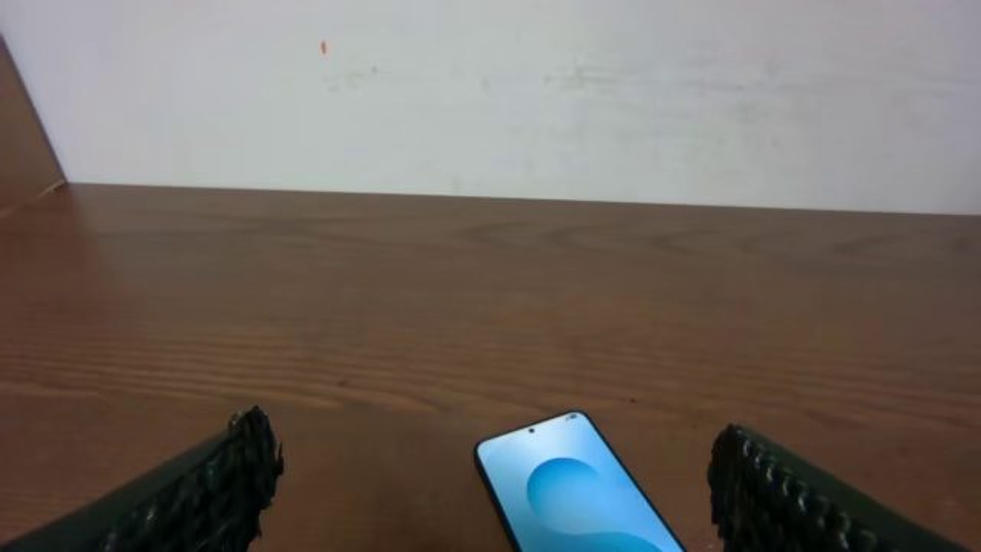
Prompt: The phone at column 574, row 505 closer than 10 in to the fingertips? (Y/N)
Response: Y

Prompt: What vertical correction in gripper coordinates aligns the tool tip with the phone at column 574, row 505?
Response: down by 5.8 in

